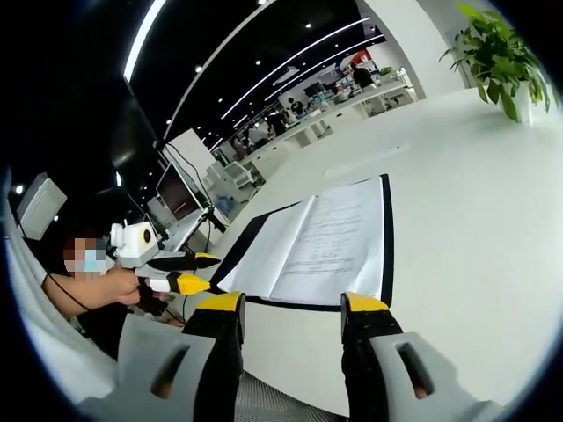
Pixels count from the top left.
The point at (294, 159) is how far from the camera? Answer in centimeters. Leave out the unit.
108.1
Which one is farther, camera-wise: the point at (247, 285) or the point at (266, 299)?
point at (247, 285)
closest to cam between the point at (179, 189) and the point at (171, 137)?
point at (179, 189)
